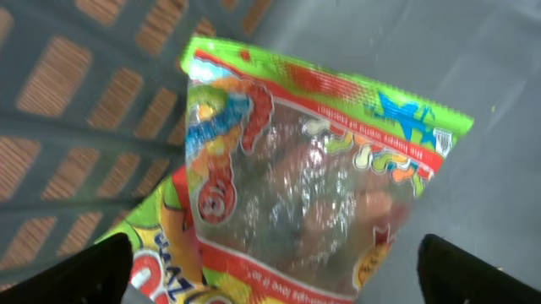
Please report the distance between the lens and the point at 467,278.
66 mm.

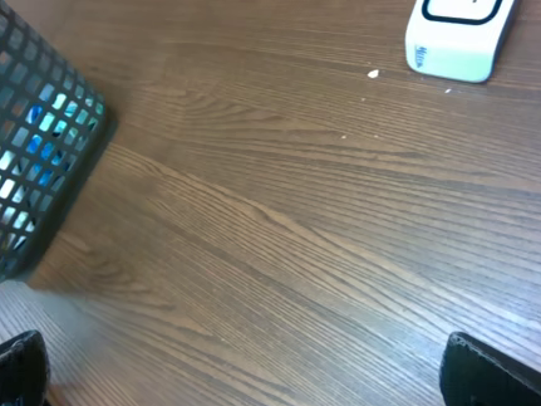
Please report the distance between the lens and the point at 171,54.
688 mm.

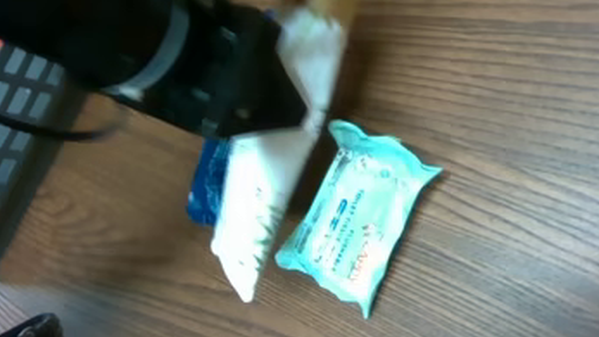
Please report the distance between the lens and the point at 492,170.
376 mm.

